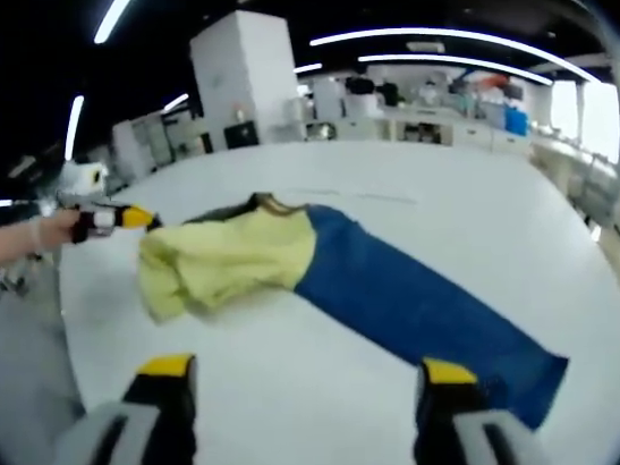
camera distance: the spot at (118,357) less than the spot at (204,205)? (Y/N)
Y

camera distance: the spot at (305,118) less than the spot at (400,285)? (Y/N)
N

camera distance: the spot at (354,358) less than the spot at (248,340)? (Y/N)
Y

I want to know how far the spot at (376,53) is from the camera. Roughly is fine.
about 183 inches

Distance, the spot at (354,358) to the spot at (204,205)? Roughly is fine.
about 21 inches

